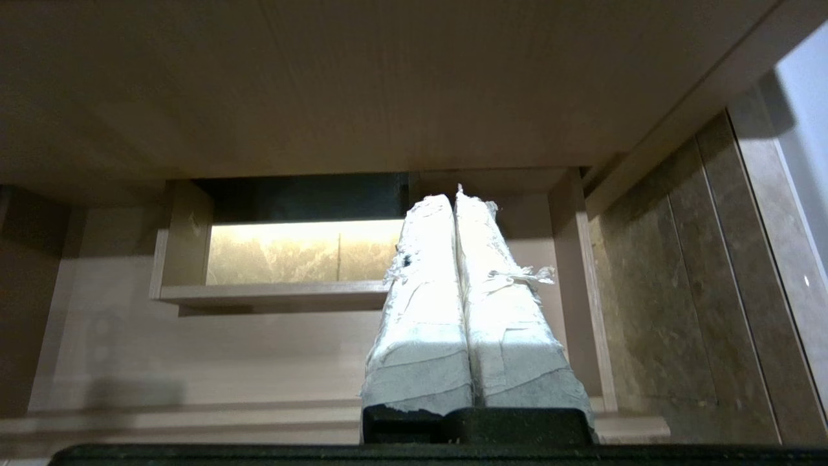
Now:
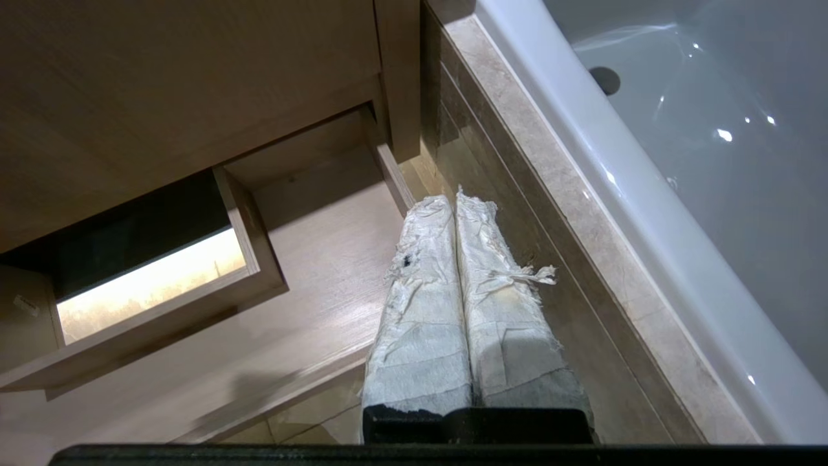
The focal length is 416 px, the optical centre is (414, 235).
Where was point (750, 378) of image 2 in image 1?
out of view
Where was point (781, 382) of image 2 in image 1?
out of view
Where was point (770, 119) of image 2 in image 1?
out of view
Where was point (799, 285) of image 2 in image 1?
out of view
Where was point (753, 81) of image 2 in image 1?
out of view
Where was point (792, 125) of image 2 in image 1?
out of view
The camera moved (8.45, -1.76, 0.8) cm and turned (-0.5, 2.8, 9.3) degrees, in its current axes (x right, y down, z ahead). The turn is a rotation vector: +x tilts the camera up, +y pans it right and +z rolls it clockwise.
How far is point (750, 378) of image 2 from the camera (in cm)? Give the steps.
Same point in image 1: out of view, so can't triangulate
Estimated depth ~ 37.5 cm
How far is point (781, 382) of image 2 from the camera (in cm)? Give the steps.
Same point in image 1: out of view, so can't triangulate
Estimated depth ~ 37.3 cm
